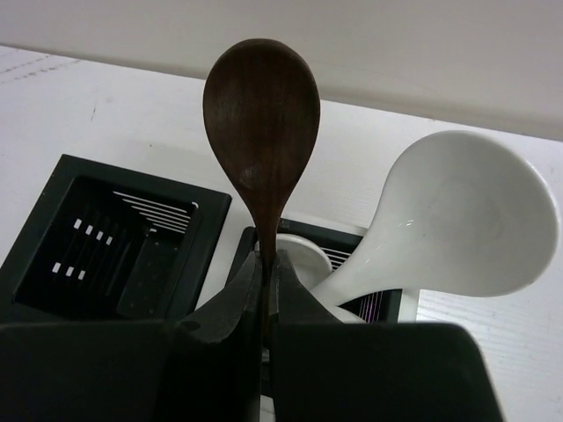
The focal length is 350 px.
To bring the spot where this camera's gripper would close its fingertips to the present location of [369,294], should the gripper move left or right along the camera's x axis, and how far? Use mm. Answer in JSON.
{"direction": "right", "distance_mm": 50}

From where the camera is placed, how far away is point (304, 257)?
183 millimetres

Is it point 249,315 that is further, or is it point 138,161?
point 138,161

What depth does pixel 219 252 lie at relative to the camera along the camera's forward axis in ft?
0.60

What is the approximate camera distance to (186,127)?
36.0cm

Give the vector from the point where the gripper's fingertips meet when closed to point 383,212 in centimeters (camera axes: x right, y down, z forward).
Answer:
(5.1, -2.0, 1.0)

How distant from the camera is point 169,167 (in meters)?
0.34

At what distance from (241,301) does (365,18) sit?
0.888 feet

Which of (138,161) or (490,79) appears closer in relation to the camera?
(490,79)

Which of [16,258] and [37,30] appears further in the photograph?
[37,30]

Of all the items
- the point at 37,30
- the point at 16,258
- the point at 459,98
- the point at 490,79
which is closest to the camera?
the point at 16,258

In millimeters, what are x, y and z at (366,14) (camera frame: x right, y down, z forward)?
(66, -158, 274)

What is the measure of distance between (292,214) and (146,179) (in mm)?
85

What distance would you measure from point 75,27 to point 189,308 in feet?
1.13

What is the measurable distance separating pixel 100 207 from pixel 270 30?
0.689 ft

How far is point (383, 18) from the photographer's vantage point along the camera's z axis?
10.77 inches

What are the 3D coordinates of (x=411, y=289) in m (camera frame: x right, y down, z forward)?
(0.064, 0.038, 0.172)

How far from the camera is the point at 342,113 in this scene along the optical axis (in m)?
0.36

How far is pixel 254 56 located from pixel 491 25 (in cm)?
24.8

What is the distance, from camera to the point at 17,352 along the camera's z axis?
3.2 cm

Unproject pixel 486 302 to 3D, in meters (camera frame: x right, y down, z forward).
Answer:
(0.173, 0.076, 0.294)

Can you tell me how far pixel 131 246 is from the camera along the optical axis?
27.9cm

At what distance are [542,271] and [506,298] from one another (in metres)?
0.22

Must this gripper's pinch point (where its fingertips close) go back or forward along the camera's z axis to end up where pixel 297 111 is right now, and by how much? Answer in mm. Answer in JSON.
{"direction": "back", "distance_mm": 39}

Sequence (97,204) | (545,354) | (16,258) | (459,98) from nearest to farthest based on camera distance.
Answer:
1. (16,258)
2. (97,204)
3. (545,354)
4. (459,98)

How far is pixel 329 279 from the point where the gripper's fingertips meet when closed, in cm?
4.8

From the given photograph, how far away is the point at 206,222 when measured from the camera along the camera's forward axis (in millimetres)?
188
